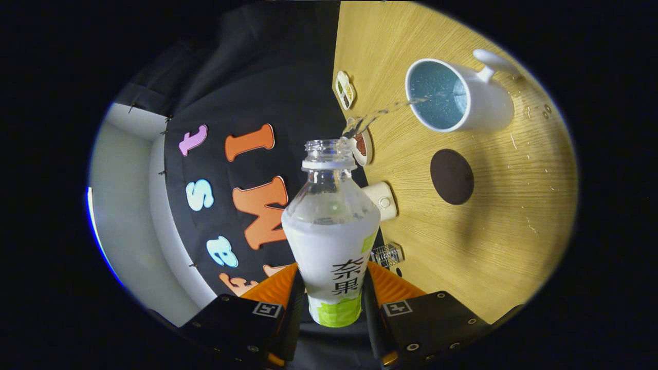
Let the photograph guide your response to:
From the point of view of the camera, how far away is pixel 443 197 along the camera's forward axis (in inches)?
9.58

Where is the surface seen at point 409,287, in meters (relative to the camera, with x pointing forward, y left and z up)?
(0.088, -0.052, -0.075)

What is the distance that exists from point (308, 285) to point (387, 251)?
17.96 inches

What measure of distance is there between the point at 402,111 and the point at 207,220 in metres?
1.039

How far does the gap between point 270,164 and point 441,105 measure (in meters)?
0.747

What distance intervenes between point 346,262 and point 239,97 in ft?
3.622

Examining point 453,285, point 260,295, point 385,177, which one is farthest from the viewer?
point 385,177

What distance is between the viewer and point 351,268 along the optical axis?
0.095 meters

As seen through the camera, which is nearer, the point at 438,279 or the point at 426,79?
the point at 426,79

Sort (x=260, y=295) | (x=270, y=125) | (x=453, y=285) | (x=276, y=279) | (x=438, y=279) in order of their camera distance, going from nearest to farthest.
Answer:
(x=260, y=295) < (x=276, y=279) < (x=453, y=285) < (x=438, y=279) < (x=270, y=125)

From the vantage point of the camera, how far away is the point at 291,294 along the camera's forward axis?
0.290 feet

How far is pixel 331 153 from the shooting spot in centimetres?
9.1

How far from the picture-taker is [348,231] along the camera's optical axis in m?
0.083

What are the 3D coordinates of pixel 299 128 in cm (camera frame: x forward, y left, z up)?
(74.8, 16.3, 34.7)

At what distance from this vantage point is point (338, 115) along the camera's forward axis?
74.8 cm

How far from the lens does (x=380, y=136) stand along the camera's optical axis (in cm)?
41.7

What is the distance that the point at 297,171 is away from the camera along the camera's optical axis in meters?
0.749

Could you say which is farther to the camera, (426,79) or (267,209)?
(267,209)

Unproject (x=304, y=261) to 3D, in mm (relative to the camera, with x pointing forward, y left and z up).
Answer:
(96, 18, -50)

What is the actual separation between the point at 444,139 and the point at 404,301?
238mm

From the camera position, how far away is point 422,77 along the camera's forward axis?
10.6 cm

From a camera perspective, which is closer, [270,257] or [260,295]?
[260,295]

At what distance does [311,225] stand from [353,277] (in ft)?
0.181
